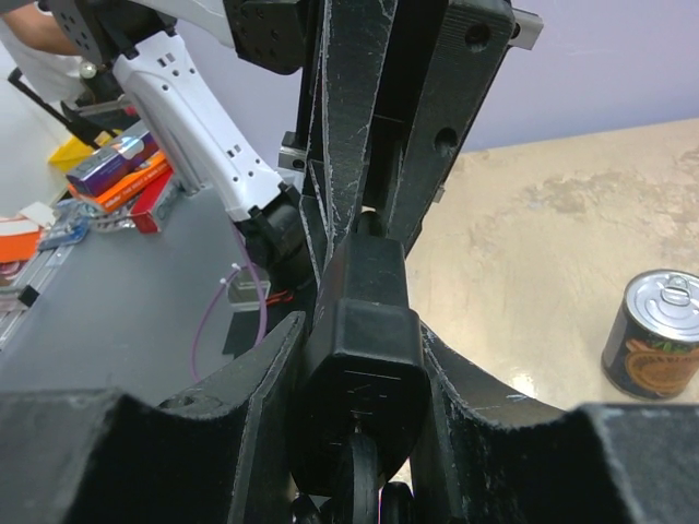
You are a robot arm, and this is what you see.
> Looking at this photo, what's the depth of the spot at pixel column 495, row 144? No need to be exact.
~74 cm
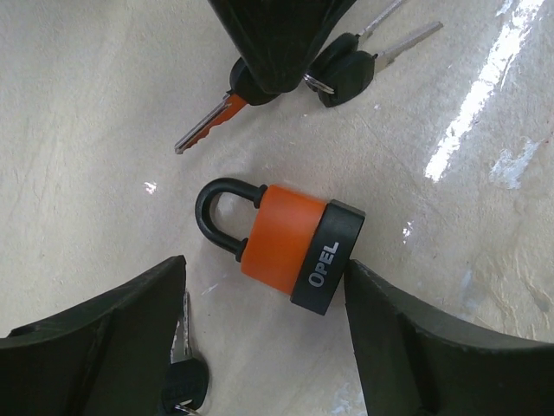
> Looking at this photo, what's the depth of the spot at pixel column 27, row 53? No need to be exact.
~16 cm
